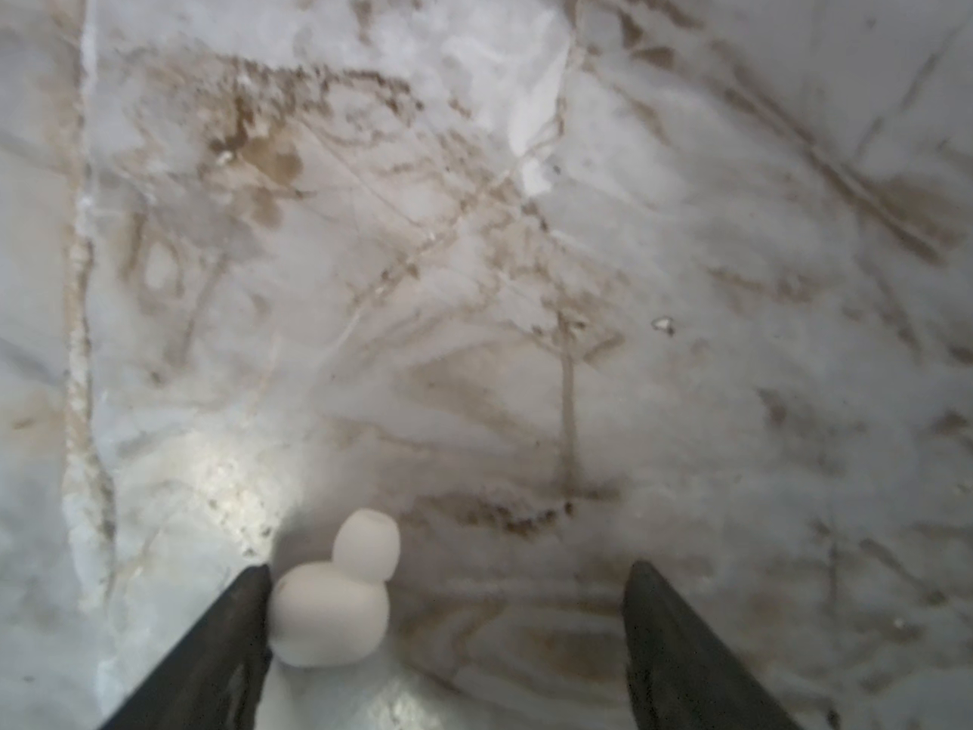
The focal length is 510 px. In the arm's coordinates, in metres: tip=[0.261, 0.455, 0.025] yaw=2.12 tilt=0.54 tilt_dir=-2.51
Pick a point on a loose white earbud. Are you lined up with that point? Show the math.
Loose white earbud: pixel (335, 598)
Going straight down, the gripper lands at: (445, 581)
Error right in the image ≈ -0.019 m
Error up in the image ≈ 0.000 m
Image right, in the arm's axes = (cos(yaw), sin(yaw)) = (cos(2.12), sin(2.12)) = (-0.522, 0.853)
Image up, in the arm's axes = (-sin(yaw), cos(yaw)) = (-0.853, -0.522)
Move = error right × image right + error up × image up = -0.019 × (-0.522, 0.853) + 0.000 × (-0.853, -0.522) = (0.010, -0.016) m
Goal = tip + move = (0.261, 0.455) + (0.010, -0.016) = (0.271, 0.439) m
Length of the move = √(0.010² + (-0.016)²) = 0.019 m
Lined up (within 0.02 m)? 0.019 < 0.02, so yes
